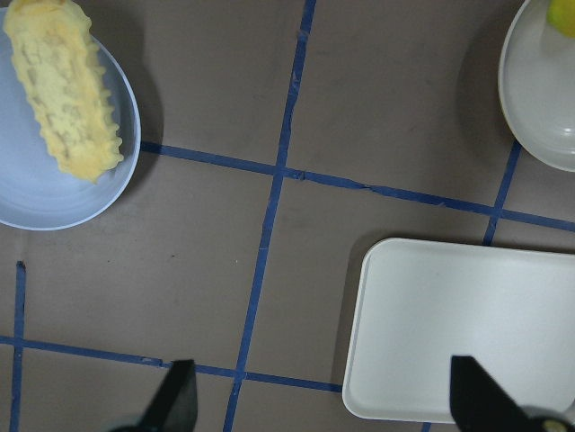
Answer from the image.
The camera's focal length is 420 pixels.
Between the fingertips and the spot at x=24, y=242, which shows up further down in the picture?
The fingertips.
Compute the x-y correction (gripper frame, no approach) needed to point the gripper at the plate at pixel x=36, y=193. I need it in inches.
Left by 10.5 in; up by 2.0 in.
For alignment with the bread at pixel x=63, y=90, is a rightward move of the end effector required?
No.
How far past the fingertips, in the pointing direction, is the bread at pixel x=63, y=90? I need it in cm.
About 20.0 cm.
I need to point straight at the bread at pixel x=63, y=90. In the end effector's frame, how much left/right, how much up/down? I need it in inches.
Left by 7.8 in; up by 5.5 in.
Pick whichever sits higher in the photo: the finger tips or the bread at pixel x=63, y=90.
The bread at pixel x=63, y=90.
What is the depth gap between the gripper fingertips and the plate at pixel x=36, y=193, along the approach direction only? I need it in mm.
About 263 mm.
